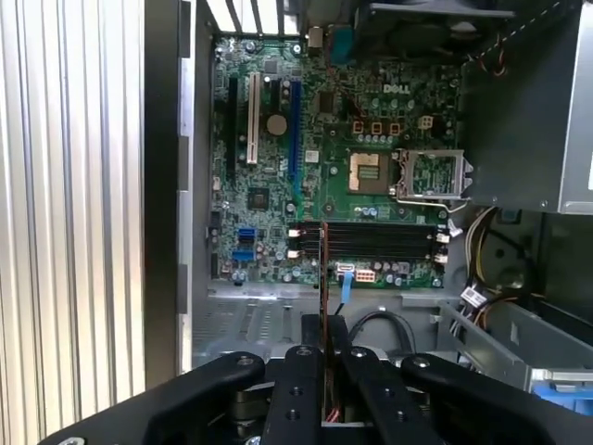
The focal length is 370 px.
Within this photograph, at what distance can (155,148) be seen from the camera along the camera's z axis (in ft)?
0.687

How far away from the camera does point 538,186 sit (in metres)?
0.254

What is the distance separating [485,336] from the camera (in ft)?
0.970

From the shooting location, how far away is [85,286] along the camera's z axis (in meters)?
0.394

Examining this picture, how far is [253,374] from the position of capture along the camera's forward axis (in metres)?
0.106

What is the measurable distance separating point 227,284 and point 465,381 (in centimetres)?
31.2

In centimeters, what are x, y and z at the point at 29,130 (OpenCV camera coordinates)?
(-27.9, -10.0, 37.7)

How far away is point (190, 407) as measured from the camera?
92 mm

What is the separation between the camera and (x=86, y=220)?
1.269 ft

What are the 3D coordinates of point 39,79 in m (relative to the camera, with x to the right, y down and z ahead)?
(-0.264, -0.151, 0.370)

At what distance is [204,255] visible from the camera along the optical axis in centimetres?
35.5

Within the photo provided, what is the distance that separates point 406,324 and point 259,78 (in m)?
0.299

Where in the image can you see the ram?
(323,279)

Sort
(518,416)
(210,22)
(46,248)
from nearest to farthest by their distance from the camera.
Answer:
(518,416)
(210,22)
(46,248)

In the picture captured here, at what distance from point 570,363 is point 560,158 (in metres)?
0.151

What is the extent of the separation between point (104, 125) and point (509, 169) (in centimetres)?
38.3

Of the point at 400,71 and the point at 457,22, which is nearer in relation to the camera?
the point at 457,22

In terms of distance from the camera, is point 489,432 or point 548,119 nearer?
point 489,432
